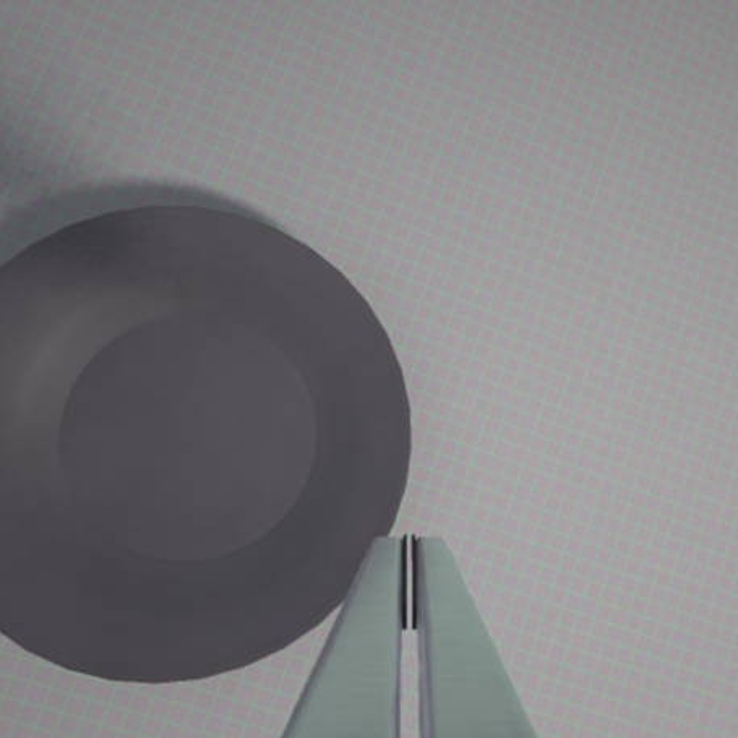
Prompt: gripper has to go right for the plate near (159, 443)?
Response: No.

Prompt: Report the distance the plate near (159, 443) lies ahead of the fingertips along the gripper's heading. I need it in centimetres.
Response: 11

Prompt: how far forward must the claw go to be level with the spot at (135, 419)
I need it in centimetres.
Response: 11

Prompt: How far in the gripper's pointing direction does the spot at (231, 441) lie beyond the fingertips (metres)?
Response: 0.11

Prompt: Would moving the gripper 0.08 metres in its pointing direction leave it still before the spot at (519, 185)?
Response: Yes.

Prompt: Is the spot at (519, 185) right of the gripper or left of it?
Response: right

